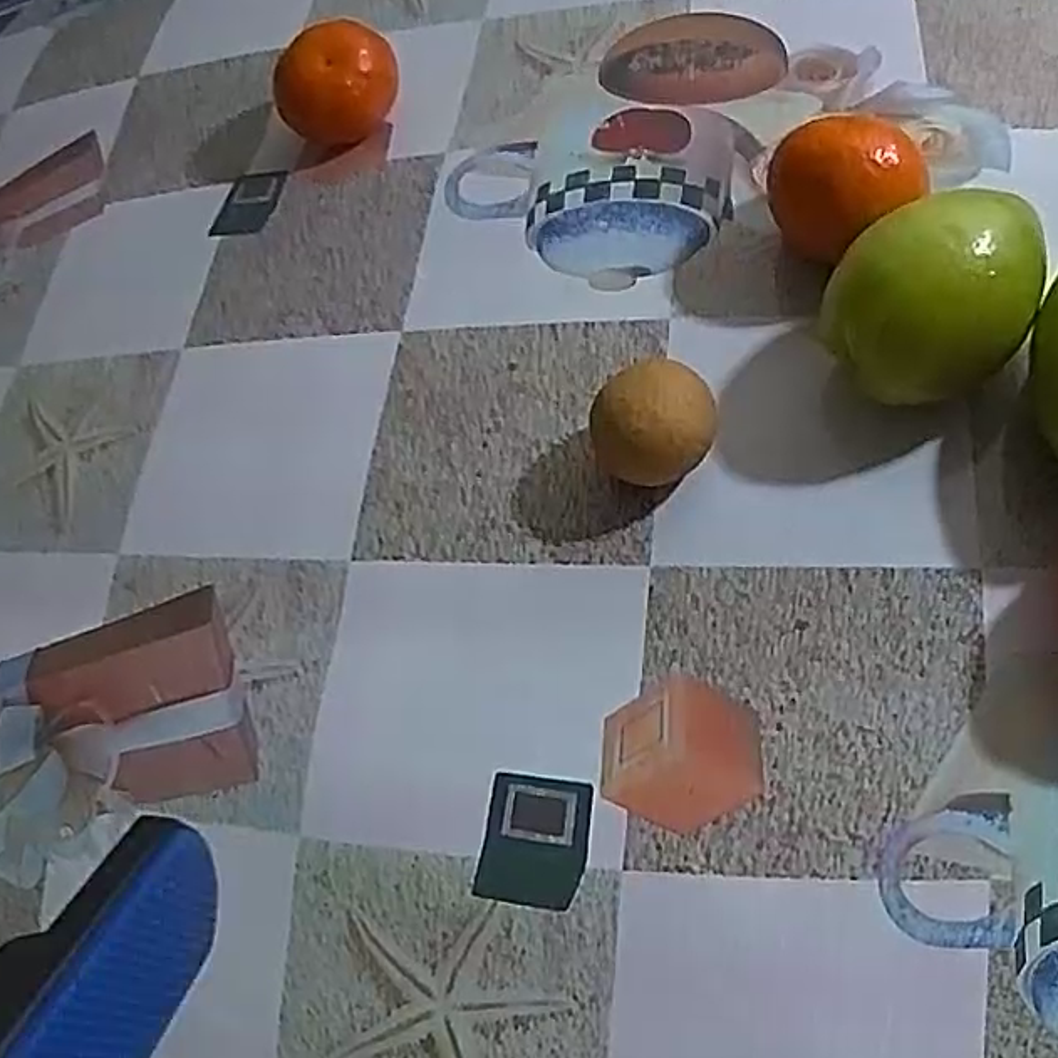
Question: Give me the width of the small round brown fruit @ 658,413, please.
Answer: approximately 2.6 cm

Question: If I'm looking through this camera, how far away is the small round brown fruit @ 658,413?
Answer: approximately 19.8 cm

